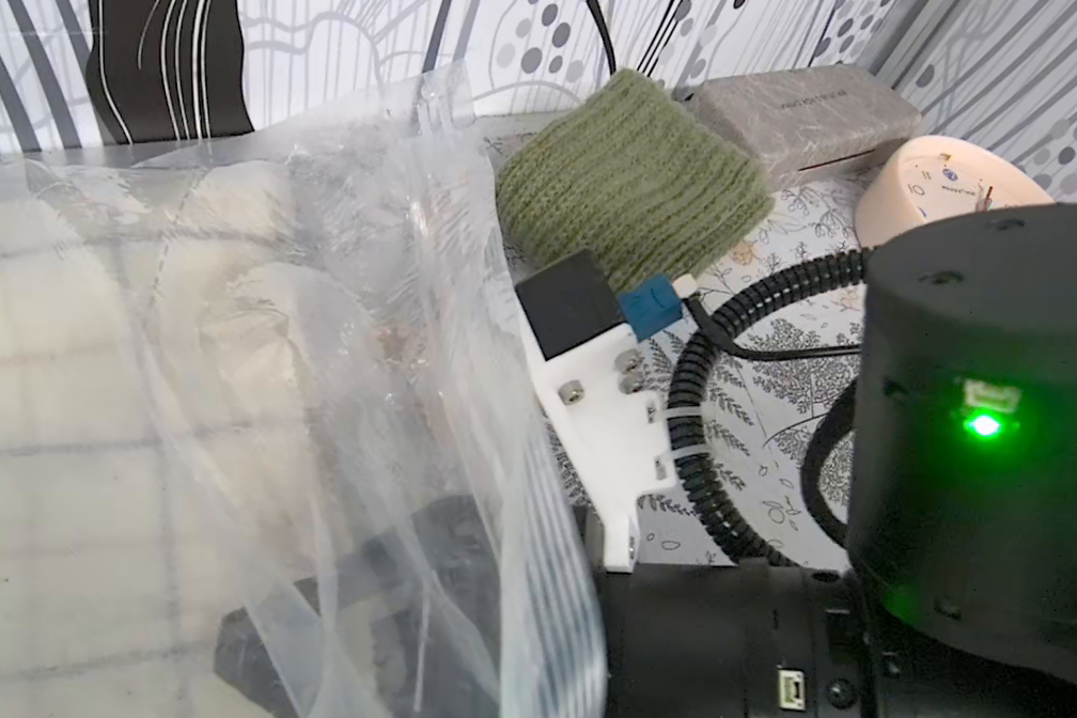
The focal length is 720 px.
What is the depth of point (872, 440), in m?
0.13
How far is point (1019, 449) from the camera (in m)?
0.11
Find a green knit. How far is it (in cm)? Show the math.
Position in the image: (630, 185)
Edges: (561, 117), (692, 274)
Apparent size = √((692 − 561)² + (274 − 117)²) = 204 px
True size ≈ 9.6 cm
Depth = focal length × true size / apparent size = 720 × 9.6 / 204 = 33.9 cm
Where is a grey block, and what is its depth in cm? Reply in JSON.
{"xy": [815, 122], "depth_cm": 43.4}
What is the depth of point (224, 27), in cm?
34.4
